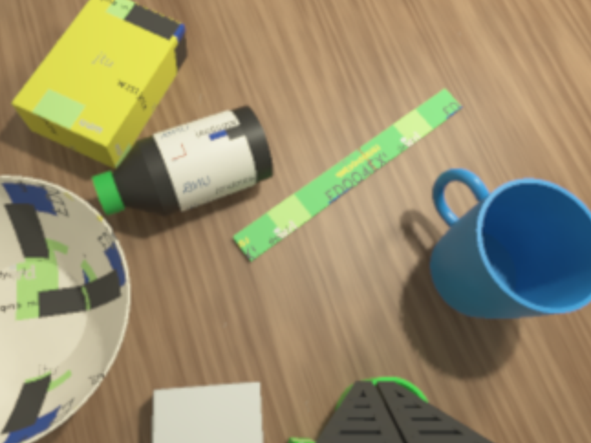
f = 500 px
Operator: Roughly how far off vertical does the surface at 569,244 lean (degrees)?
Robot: 3
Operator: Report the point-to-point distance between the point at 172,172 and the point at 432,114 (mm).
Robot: 246
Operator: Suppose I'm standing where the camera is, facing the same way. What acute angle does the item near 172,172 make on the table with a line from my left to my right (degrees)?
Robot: 24
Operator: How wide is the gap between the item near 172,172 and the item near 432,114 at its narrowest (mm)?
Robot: 23
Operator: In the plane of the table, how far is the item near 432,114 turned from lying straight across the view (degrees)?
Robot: 38
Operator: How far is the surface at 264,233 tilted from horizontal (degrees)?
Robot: 1
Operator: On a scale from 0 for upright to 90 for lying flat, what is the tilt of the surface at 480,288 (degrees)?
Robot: 3
